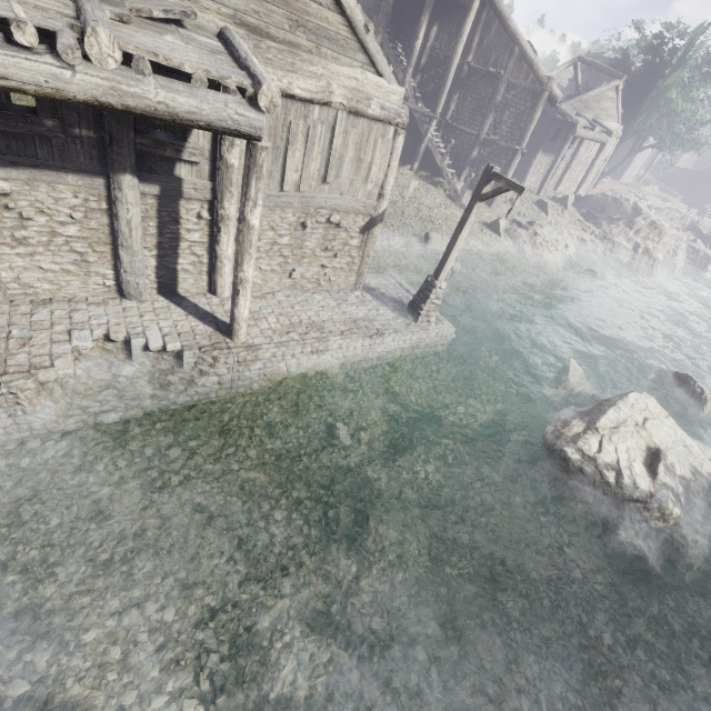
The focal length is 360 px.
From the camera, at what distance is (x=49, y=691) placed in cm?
475

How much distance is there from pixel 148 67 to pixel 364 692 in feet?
32.4

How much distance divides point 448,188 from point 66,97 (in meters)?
21.5

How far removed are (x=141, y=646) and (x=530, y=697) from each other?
6.37m

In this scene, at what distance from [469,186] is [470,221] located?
15012 mm

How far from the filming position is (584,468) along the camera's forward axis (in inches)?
342

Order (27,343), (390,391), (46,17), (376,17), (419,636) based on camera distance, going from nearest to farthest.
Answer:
(46,17) → (419,636) → (27,343) → (390,391) → (376,17)

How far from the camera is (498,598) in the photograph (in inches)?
281

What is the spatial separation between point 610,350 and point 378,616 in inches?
643

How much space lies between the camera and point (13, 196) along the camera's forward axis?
677cm

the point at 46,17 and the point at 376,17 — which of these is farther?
the point at 376,17

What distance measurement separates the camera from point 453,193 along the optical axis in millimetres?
21812

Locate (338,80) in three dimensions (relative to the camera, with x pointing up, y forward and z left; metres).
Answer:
(6.41, 8.28, 0.40)

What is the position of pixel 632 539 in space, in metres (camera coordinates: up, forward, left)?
(-4.31, 8.33, -6.49)

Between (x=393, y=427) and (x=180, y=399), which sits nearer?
(x=180, y=399)

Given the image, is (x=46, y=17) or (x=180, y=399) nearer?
(x=46, y=17)

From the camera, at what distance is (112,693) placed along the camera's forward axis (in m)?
4.89

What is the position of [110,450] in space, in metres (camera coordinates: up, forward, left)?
(-1.95, 7.30, 5.03)

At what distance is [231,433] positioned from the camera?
8250mm

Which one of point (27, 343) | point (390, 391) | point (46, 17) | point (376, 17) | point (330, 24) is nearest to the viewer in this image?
point (46, 17)

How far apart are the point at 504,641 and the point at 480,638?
0.49 m

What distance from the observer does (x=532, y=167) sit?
28531mm

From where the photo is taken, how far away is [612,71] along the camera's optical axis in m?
26.8
